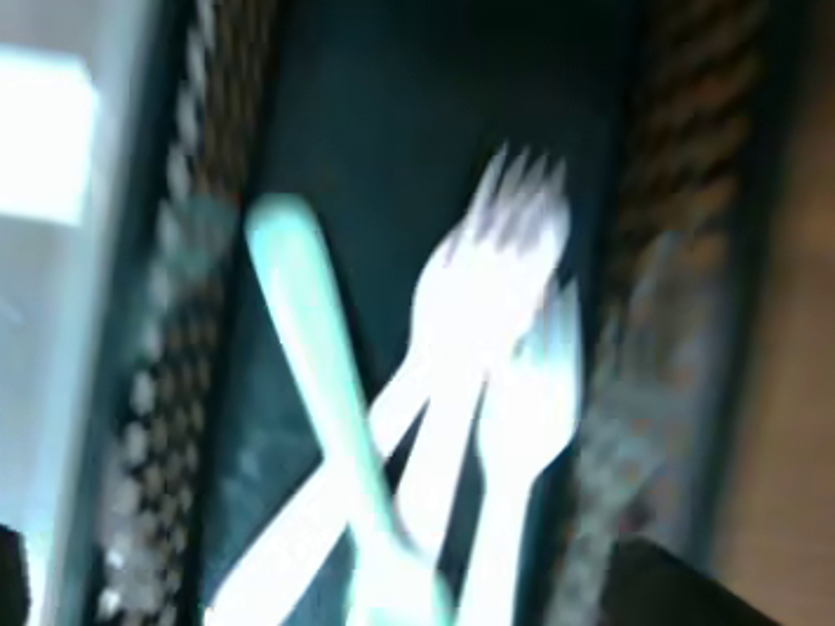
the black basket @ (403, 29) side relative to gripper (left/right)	right
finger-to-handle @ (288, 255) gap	5.9 inches
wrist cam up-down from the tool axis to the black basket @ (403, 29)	2.1 inches up
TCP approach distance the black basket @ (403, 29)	7.1 inches
